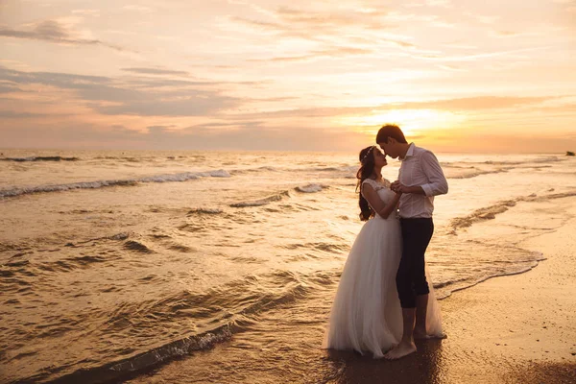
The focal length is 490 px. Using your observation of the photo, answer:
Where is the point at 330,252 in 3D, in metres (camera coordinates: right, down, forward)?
(0.94, 1.32, 10.77)

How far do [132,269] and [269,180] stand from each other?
25.7m

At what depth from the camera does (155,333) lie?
19.5 feet

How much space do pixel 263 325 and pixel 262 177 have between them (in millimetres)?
31986

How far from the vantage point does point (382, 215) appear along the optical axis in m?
5.11

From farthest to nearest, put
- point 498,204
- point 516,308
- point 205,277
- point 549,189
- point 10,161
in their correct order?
point 10,161, point 549,189, point 498,204, point 205,277, point 516,308

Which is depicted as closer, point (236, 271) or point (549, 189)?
point (236, 271)

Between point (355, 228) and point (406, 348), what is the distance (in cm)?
907

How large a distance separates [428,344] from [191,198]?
703 inches

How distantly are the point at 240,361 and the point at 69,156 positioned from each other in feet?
238

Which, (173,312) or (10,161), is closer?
(173,312)

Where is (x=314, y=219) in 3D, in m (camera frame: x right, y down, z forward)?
(0.83, 0.87, 15.46)

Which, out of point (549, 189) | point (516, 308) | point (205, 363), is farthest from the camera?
point (549, 189)

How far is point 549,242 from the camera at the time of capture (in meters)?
11.1

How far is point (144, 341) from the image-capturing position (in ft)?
18.6

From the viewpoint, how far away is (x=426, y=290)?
512cm

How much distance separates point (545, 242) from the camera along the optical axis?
11.2 m

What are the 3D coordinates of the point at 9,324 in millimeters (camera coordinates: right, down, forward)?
(-3567, 1701, 6254)

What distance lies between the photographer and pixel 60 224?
14.0 metres

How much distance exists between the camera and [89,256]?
995 cm

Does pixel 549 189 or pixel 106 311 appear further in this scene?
pixel 549 189

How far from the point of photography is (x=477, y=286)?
769cm

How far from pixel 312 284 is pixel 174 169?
3699 centimetres
